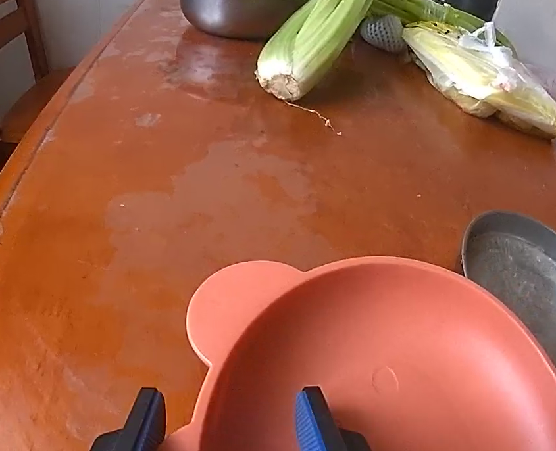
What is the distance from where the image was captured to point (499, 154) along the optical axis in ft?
1.13

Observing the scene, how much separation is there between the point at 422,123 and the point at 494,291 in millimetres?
187

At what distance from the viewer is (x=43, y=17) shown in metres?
0.90

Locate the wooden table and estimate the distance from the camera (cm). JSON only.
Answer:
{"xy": [173, 203], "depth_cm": 20.4}

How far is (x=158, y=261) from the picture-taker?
0.17 meters

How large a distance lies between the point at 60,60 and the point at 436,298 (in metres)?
1.22

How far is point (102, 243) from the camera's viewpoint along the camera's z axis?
17.7 centimetres

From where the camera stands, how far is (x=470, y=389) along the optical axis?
130 millimetres

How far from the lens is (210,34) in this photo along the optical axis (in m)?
0.41

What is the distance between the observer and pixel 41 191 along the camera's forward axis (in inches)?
7.67

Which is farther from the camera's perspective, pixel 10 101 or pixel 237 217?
pixel 10 101

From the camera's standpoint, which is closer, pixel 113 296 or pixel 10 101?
pixel 113 296

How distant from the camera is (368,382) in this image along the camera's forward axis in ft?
0.43

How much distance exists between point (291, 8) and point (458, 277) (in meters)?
0.33

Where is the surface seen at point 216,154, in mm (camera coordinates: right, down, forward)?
(-36, -43, 242)

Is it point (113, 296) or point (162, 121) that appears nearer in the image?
point (113, 296)

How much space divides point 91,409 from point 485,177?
316 mm

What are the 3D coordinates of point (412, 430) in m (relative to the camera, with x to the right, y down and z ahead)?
(0.049, 0.069, 0.122)
